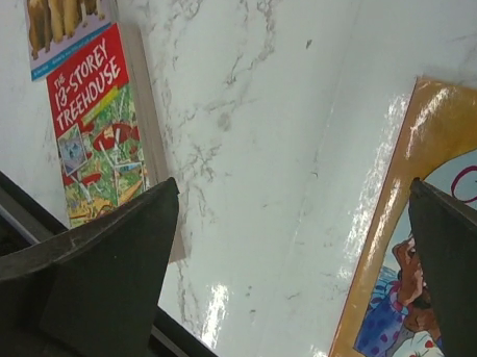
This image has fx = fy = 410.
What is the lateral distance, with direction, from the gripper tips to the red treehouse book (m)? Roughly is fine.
left by 0.16
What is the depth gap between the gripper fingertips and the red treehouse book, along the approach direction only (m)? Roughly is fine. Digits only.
0.12
